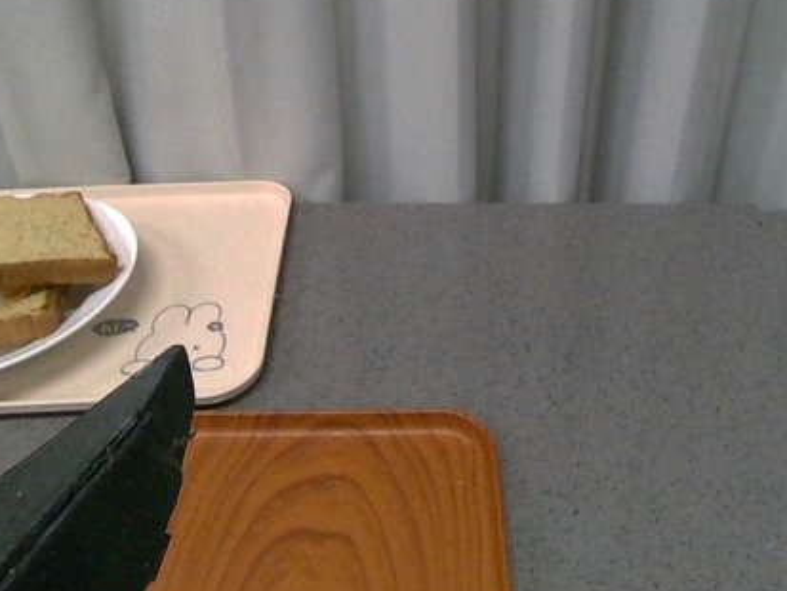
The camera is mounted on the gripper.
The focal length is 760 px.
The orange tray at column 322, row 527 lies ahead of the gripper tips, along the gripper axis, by 18 centimetres.
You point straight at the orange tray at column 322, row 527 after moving 6 centimetres to the left and 28 centimetres down.
